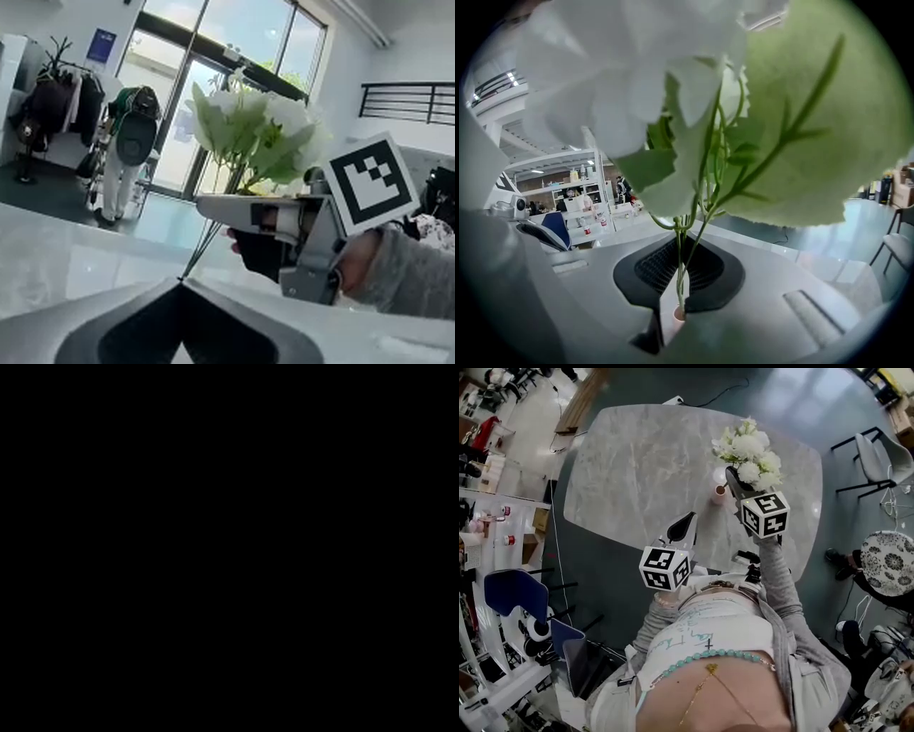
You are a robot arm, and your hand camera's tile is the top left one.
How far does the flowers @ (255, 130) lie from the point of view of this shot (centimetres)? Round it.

Approximately 22 cm

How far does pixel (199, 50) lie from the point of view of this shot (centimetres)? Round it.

Approximately 321 cm

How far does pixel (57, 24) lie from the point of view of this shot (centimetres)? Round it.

Approximately 201 cm

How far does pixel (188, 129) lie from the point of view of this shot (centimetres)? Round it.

Approximately 355 cm

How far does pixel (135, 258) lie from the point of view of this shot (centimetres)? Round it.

Approximately 52 cm

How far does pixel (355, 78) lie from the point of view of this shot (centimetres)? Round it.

Approximately 449 cm

